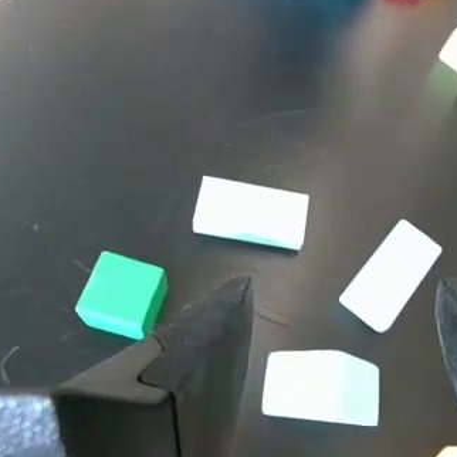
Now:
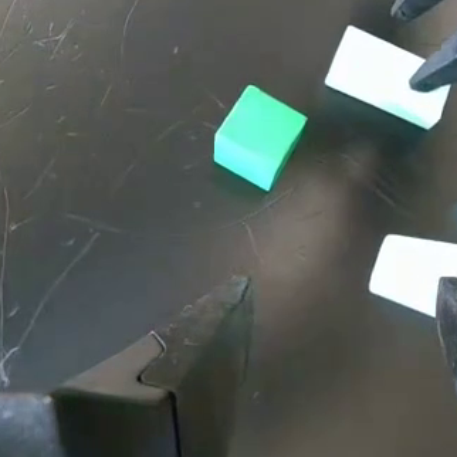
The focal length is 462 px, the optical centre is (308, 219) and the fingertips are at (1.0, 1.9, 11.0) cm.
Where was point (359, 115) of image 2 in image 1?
[227, 251]
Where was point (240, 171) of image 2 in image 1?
[112, 329]
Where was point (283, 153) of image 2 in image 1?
[145, 310]
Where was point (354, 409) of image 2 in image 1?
out of view
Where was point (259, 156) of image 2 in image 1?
[121, 319]
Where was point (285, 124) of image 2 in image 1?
[144, 279]
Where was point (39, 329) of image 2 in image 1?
out of view
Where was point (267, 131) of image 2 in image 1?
[126, 291]
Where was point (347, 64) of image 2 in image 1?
[209, 209]
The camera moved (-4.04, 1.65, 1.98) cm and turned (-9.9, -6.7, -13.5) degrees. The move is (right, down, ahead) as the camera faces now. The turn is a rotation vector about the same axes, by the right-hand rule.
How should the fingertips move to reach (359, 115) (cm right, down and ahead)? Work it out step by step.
In image 1: (227, 251)
Lens distortion: small
With the camera's turn undone = (227, 251) rotated by (9.9, 6.7, 13.5) degrees = (285, 158)
Disparity in x = 285 - 359 = -74 px
Pixels from centre = 285 - 308 = -23 px
Depth = (focal length · move right - pixels from centre · move ahead) / disparity = (462 · (-4.04) - (-23) · 1.98) / (-74) = (-1866.48 - (-45.54)) / (-74) = -1820.94 / (-74) = 24.6 cm
Right of the camera = (x - centre x) · depth / focal length = (359 - 308) · 24.6 / 462 = 2.7 cm
Down from the camera = (y - centre y) · depth / focal length = (115 - 219) · 24.6 / 462 = -5.5 cm
Offset = (right, down, depth) - fingertips = (2.7, -5.5, 24.6) - (1.0, 1.9, 11.0) = (1.7, -7.4, 13.6) cm
Between the fingers? no
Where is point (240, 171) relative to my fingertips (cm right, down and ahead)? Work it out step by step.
In image 1: (112, 329)
Lens distortion: small
With the camera's turn undone = (112, 329) rotated by (9.9, 6.7, 13.5) degrees = (166, 206)
Disparity in x = 166 - 240 = -74 px
Pixels from centre = 166 - 308 = -142 px
Depth = (focal length · move right - pixels from centre · move ahead) / disparity = (462 · (-4.04) - (-142) · 1.98) / (-74) = (-1866.48 - (-281.16)) / (-74) = -1585.32 / (-74) = 21.4 cm
Right of the camera = (x - centre x) · depth / focal length = (240 - 308) · 21.4 / 462 = -3.1 cm
Down from the camera = (y - centre y) · depth / focal length = (171 - 219) · 21.4 / 462 = -2.2 cm
Offset = (right, down, depth) - fingertips = (-3.1, -2.2, 21.4) - (1.0, 1.9, 11.0) = (-4.1, -4.1, 10.4) cm
Between the fingers? no
